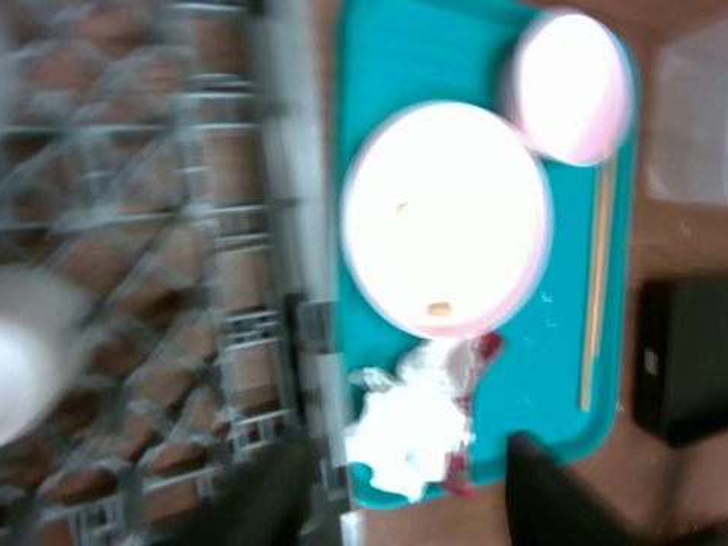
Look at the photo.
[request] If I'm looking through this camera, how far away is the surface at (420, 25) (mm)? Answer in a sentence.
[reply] The surface at (420, 25) lies at roughly 376 mm from the camera.
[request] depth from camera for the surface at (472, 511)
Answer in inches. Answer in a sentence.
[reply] From the lens, the surface at (472, 511) is about 17.6 in away.
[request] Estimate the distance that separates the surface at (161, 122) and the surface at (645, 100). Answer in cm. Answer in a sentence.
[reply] The straight-line distance between the surface at (161, 122) and the surface at (645, 100) is 45.4 cm.
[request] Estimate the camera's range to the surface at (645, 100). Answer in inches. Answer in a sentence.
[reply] Looking through the camera, the surface at (645, 100) is about 18.9 in away.
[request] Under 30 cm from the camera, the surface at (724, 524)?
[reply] No.
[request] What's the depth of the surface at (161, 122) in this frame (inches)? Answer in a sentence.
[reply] The surface at (161, 122) sits 12.2 in from the camera.
